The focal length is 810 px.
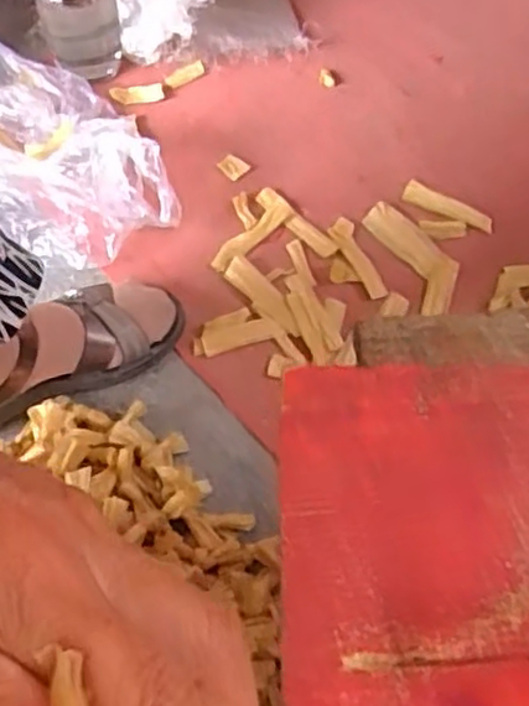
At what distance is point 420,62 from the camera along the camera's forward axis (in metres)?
0.857

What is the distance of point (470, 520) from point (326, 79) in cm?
68.7

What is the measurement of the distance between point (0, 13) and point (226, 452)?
1.819 feet

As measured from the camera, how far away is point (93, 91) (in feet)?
2.697

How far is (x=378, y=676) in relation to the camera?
0.748 ft

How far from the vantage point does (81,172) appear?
0.722m

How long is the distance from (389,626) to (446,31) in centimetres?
78.7

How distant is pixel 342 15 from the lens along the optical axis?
878mm

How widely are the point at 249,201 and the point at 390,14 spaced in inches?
11.42

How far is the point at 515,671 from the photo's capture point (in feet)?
0.754

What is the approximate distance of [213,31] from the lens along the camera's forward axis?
82.8 cm

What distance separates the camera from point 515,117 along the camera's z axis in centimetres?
82.5

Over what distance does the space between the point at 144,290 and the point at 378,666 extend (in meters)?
0.517

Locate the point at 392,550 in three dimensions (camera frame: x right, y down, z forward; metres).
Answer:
(0.037, 0.058, 0.241)

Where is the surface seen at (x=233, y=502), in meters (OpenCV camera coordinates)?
(-0.026, 0.124, 0.678)

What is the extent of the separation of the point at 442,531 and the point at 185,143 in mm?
635

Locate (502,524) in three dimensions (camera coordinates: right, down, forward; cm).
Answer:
(7.1, 5.1, 24.5)

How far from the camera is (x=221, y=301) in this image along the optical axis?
75.8 cm
